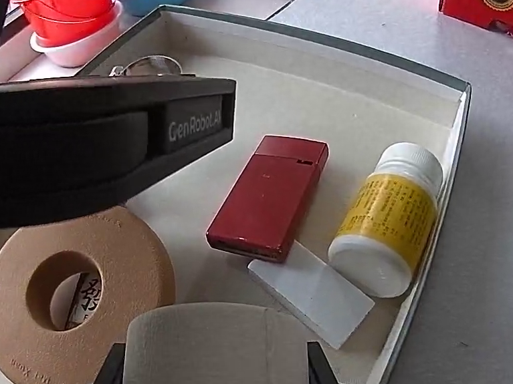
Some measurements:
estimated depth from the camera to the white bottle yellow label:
143 mm.
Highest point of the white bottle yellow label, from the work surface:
39 mm.
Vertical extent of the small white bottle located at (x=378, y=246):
39 mm.
